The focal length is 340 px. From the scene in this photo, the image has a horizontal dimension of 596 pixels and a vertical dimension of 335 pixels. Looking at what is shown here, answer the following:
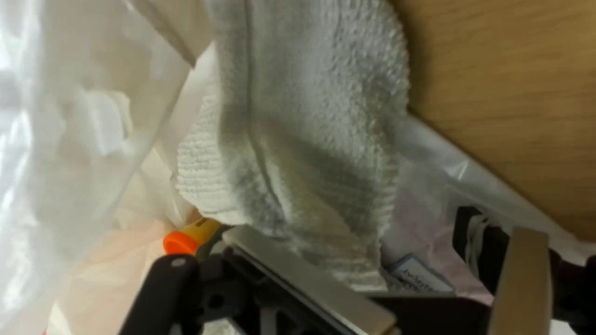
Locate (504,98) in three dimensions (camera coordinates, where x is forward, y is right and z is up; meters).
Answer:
(0.133, 0.080, 0.028)

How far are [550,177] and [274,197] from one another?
4.51 inches

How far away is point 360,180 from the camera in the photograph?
154 mm

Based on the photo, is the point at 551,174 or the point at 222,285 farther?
the point at 551,174

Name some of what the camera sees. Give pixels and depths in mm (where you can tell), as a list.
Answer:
- cloth (308, 92): 150 mm
- yellow tube (193, 237)
- label (421, 274): 206 mm

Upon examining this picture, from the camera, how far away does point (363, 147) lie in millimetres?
149

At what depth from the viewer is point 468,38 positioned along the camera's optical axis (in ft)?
0.42

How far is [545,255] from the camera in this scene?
0.11m

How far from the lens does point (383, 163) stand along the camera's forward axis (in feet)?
0.49

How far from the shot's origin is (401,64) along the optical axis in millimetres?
137

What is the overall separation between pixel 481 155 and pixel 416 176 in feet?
0.11

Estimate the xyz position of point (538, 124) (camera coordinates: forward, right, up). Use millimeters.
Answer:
(132, 93, 17)

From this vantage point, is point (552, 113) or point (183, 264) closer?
point (183, 264)

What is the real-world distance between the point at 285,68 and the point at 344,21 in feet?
0.10

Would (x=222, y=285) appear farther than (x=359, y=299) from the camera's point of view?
Yes

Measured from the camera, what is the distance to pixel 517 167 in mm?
146

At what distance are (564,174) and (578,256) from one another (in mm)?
41

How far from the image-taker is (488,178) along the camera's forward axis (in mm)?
154
